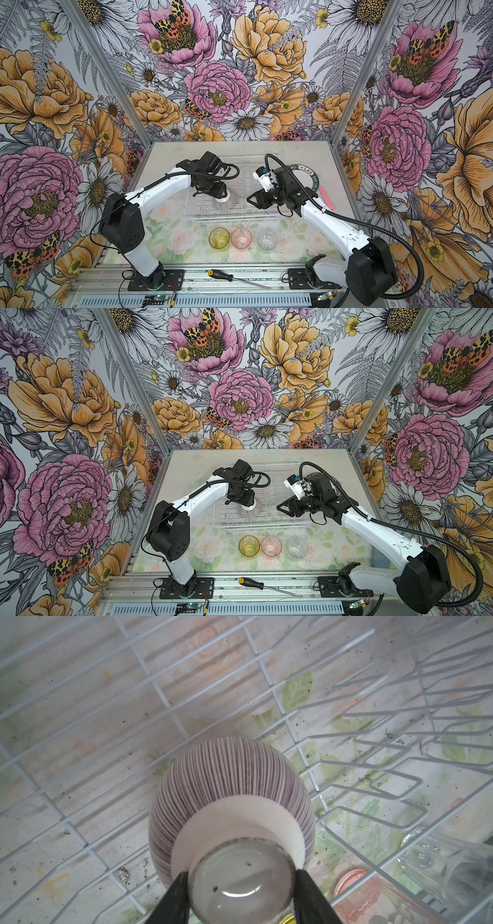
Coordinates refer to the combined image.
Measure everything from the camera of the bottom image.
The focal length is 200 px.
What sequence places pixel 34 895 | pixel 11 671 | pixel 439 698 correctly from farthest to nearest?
pixel 439 698, pixel 34 895, pixel 11 671

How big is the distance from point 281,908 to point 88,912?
7.79 inches

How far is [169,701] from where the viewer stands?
0.174m

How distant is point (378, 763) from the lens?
0.236 metres

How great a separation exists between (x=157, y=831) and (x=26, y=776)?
0.140 meters

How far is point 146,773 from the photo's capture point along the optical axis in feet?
0.585

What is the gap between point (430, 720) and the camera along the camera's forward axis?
243 mm

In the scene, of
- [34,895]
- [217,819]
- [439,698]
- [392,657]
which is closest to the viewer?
[217,819]

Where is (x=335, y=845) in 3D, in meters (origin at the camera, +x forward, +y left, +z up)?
(0.239, -0.105, -0.083)

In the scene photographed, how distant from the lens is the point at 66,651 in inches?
5.99

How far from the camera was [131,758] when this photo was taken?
0.570ft

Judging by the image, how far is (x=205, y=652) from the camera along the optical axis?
17.5 cm

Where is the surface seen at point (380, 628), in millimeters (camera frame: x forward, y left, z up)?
(210, -138, 137)

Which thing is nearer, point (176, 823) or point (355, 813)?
point (176, 823)

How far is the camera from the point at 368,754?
230mm

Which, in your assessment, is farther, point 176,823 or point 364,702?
point 364,702

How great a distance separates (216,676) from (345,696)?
0.133m

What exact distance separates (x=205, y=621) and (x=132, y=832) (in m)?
0.187

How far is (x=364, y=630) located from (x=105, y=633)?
9.45 inches

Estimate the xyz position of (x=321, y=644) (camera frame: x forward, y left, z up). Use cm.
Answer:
(19.8, -7.3, 11.5)

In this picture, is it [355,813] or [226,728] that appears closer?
[226,728]

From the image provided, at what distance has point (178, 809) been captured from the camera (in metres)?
0.102
